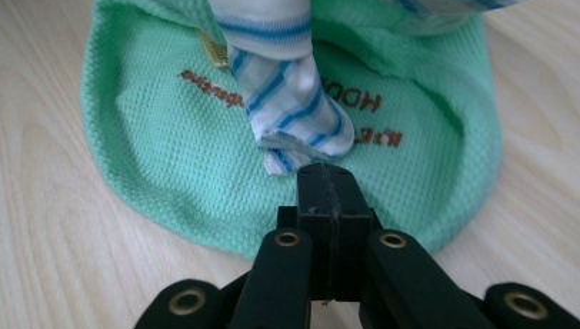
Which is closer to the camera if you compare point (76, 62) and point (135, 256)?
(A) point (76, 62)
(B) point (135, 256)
B
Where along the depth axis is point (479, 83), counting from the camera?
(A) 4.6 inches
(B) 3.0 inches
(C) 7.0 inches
A
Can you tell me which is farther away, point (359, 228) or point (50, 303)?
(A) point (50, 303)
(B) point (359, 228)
A
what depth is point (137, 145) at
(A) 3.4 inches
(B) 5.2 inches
B
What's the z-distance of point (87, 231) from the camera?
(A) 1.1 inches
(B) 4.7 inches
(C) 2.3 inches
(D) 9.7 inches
B
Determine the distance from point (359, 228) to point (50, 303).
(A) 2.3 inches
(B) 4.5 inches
B
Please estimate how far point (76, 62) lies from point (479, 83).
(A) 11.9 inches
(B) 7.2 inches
B
